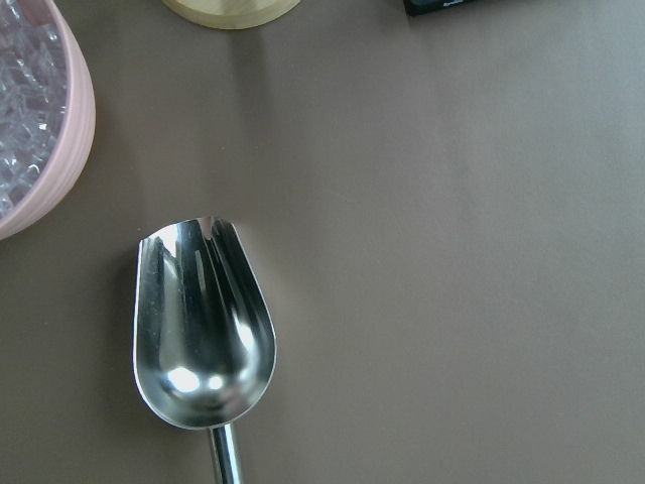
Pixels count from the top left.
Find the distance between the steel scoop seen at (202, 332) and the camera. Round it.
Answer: 34 cm
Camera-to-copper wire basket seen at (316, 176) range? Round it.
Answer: No copper wire basket visible
